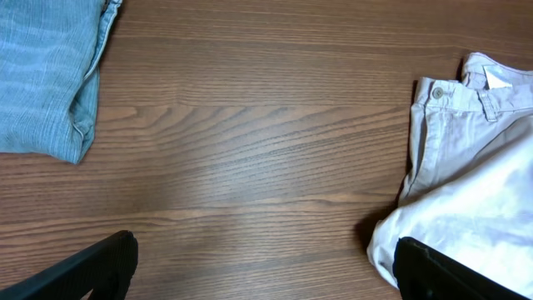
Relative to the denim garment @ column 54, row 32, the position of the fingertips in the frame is lower.
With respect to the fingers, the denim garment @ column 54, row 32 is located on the left.
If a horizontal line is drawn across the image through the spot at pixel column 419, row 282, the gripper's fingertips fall above it.
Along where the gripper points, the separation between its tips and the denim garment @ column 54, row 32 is 0.229 m.
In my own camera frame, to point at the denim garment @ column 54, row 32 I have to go up.
